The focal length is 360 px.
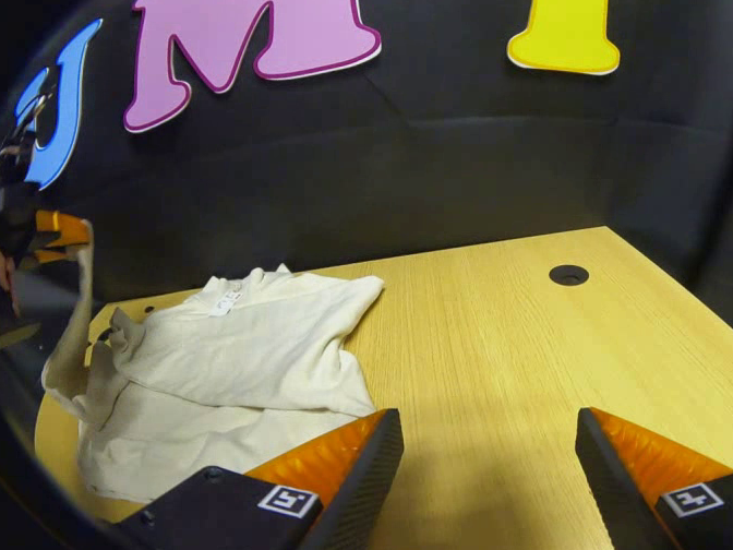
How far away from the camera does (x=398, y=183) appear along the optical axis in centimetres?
46.5

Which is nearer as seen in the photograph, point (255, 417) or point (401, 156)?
point (255, 417)

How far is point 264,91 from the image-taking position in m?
0.367

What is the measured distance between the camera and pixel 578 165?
1.373 feet

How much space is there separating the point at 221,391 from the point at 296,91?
1.295ft

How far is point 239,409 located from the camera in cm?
33.1

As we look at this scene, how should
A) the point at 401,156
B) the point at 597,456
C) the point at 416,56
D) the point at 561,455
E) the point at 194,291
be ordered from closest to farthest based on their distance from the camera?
the point at 597,456
the point at 561,455
the point at 416,56
the point at 401,156
the point at 194,291

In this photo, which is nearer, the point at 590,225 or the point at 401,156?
the point at 401,156

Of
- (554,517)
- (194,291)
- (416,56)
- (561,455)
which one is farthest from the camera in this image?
(194,291)

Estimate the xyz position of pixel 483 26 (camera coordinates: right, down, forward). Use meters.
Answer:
(0.108, -0.338, 0.302)

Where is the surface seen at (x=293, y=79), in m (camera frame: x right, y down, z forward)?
(-0.109, -0.257, 0.356)

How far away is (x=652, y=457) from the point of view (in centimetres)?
7.1

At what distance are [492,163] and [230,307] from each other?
454 mm

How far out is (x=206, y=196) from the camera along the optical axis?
0.481 metres

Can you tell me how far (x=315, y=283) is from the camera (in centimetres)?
51.7

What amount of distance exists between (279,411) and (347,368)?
3.49 inches

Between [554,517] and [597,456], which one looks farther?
[554,517]

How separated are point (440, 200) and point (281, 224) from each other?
0.792 ft

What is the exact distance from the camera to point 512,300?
15.42 inches

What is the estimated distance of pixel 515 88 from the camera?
0.353 meters

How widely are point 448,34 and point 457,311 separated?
38.4 cm

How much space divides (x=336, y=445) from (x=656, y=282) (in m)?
0.449

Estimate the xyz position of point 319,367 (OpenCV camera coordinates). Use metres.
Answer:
(-0.053, 0.105, 0.349)
